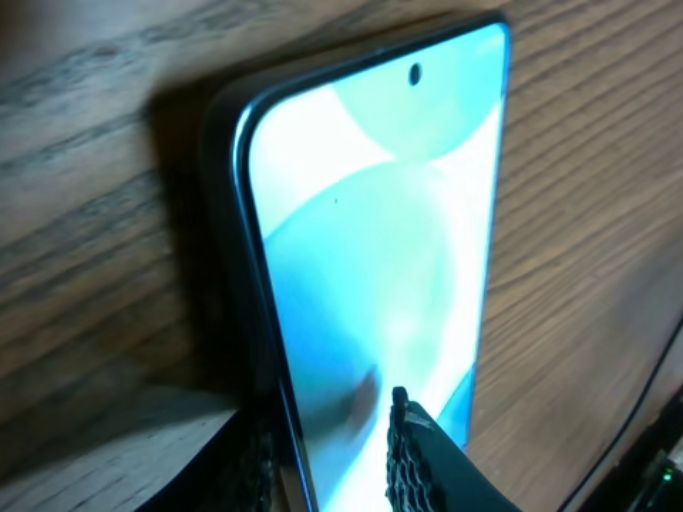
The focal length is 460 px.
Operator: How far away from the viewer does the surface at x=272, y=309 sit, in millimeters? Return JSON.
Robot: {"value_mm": 74}
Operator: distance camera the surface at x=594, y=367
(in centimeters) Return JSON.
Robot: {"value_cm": 26.8}
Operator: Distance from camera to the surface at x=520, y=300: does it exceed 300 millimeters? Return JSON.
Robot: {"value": false}
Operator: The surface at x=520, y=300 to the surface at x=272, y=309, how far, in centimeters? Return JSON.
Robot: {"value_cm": 12.2}
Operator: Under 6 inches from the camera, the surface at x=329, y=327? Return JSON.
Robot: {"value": true}
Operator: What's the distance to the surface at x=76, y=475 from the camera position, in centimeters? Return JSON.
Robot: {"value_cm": 8.3}
